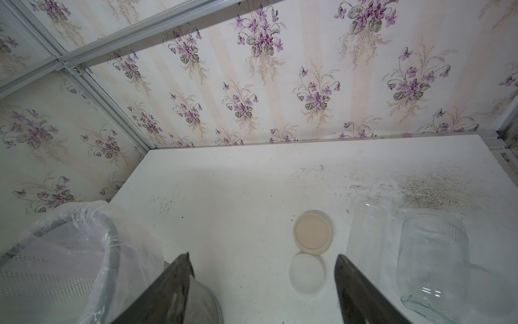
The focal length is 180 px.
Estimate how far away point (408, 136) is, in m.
0.514
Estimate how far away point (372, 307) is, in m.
0.062
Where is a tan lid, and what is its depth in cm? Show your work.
Location: (312, 227)
Endpoints: (293, 233), (331, 233)
Size in the image = 331 - 293 = 38 px
Real size ~ 8.1 cm
Distance = focal length * real size / size in the image = 180 * 8.1 / 38 = 38.4 cm
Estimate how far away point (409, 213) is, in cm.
36.9
